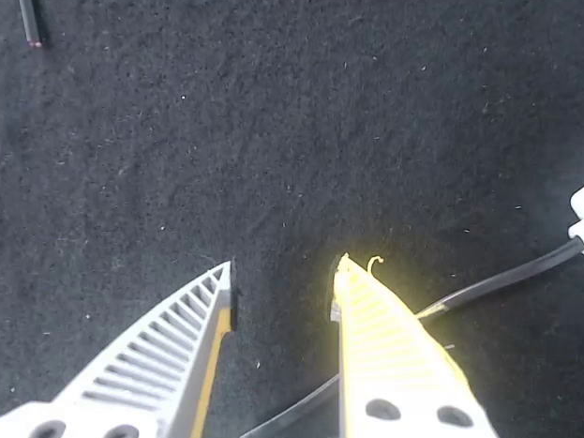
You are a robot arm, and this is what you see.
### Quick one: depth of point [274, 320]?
15.0 centimetres

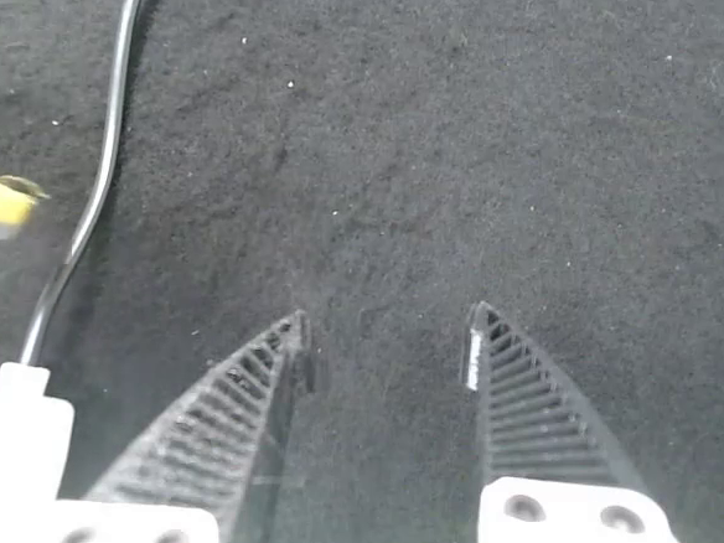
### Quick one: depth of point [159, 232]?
16.9 centimetres

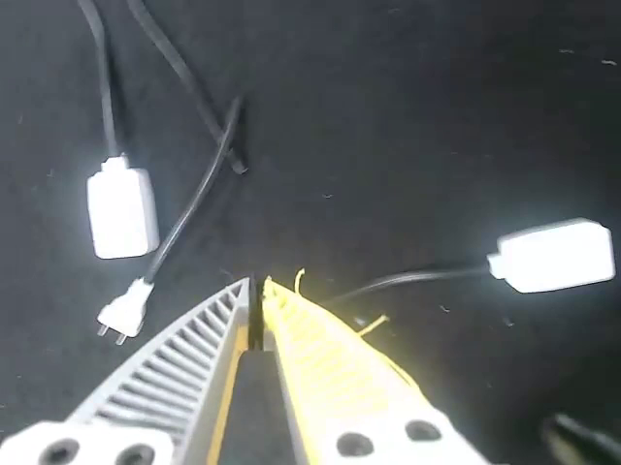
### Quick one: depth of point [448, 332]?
26.2 centimetres

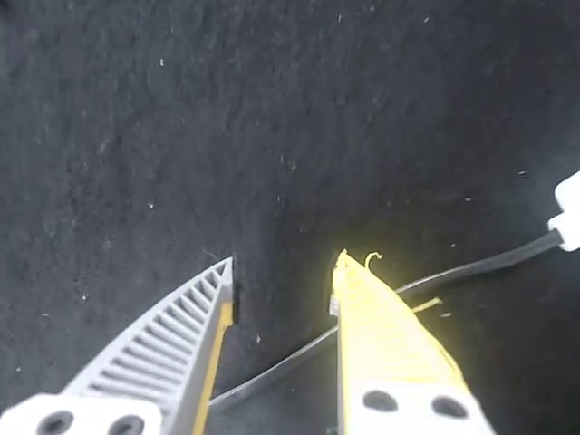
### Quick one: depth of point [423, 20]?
14.2 centimetres

